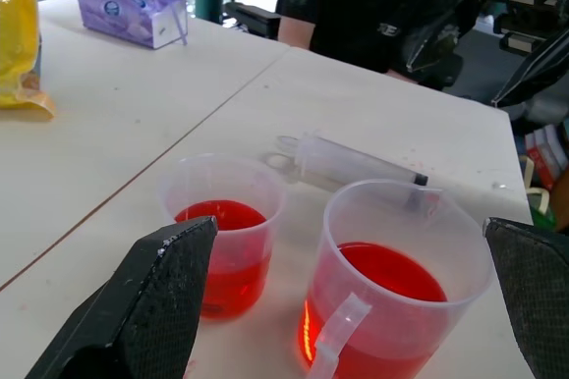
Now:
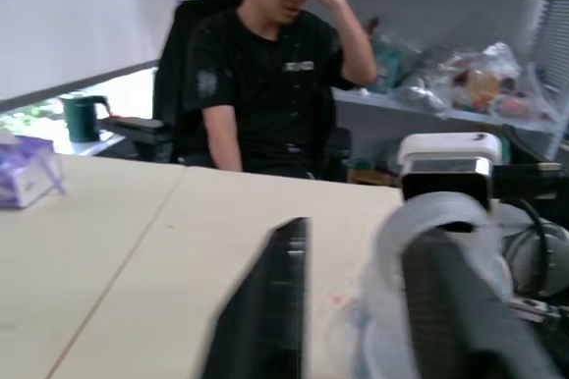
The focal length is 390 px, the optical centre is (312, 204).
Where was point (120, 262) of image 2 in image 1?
[221, 101]
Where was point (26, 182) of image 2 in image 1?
[160, 26]
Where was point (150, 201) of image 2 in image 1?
[254, 65]
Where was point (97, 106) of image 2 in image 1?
out of view
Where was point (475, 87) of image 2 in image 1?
out of view
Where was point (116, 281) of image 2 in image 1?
[216, 112]
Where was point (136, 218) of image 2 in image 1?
[240, 74]
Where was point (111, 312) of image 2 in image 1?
[208, 131]
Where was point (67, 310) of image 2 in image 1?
[177, 121]
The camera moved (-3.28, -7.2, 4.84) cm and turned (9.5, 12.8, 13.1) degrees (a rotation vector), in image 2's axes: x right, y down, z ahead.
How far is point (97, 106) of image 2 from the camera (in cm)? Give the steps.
Same point in image 1: out of view, so can't triangulate
Estimated depth ≈ 138.3 cm
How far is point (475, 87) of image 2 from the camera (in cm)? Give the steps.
Same point in image 1: out of view, so can't triangulate
Estimated depth ≈ 140.6 cm
